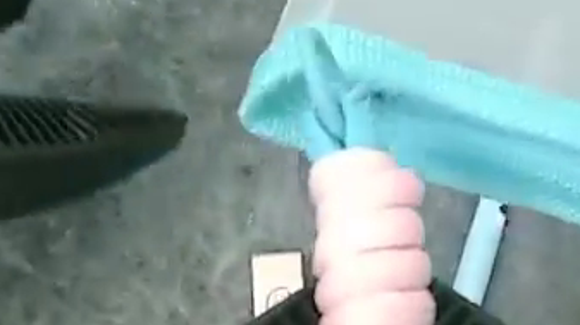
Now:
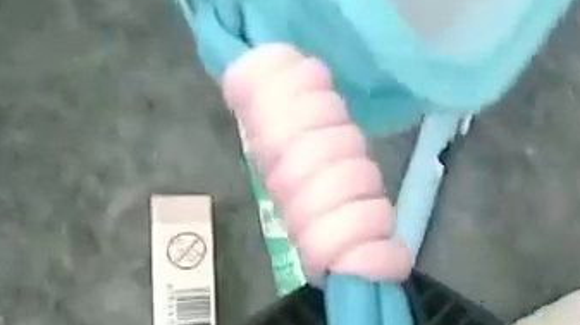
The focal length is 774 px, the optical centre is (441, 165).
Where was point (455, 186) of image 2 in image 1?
[517, 236]
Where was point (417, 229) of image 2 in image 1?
[482, 274]
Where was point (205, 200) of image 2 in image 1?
[297, 257]
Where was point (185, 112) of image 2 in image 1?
[276, 177]
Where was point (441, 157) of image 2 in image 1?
[504, 209]
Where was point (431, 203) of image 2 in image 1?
[494, 251]
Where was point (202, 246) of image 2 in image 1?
hidden
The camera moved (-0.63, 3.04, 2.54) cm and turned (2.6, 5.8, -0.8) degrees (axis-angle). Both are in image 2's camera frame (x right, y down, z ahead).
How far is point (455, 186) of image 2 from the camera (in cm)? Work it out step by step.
Same point in image 1: (517, 236)
Lens distortion: small
With the camera's turn undone = (517, 236) rotated by (-2.6, -5.8, 0.8) degrees = (437, 272)
Shift in y = 272 - 186 = 86 px
Pixels from centre = 272 - 165 = 107 px
Depth = (focal length * move down - pixels from centre * move ahead) / shift = (774 * 3.04 - 107 * 2.54) / 86 = (2352.96 - 271.78) / 86 = 2081.18 / 86 = 24.2 cm
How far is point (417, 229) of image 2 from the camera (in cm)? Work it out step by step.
Same point in image 1: (482, 274)
Lens distortion: small
With the camera's turn undone = (482, 274) rotated by (-2.6, -5.8, 0.8) degrees = (402, 310)
Shift in y = 310 - 229 = 81 px
Pixels from centre = 310 - 165 = 145 px
Depth = (focal length * move down - pixels from centre * move ahead) / shift = (774 * 3.04 - 145 * 2.54) / 81 = (2352.96 - 368.3) / 81 = 1984.66 / 81 = 24.5 cm
